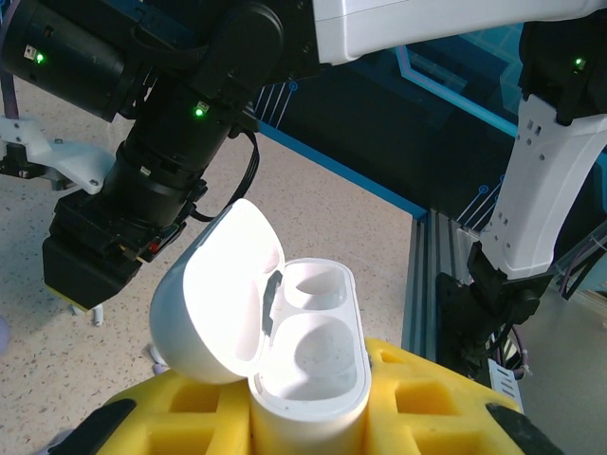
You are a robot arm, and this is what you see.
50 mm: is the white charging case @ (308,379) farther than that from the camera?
yes
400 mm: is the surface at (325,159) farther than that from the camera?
yes
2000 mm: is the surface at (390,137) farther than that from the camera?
no
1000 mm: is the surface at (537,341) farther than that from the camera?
no
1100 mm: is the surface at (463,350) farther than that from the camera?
no
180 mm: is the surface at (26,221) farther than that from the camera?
yes
